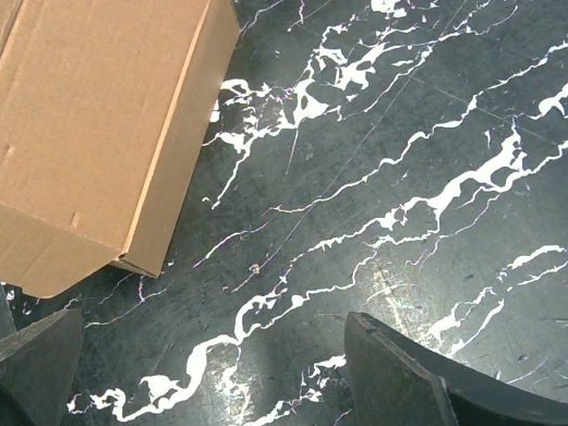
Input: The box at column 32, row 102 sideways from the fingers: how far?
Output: My estimate is 8 cm left.
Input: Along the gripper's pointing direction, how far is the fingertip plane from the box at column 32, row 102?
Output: 11 cm along the approach axis.
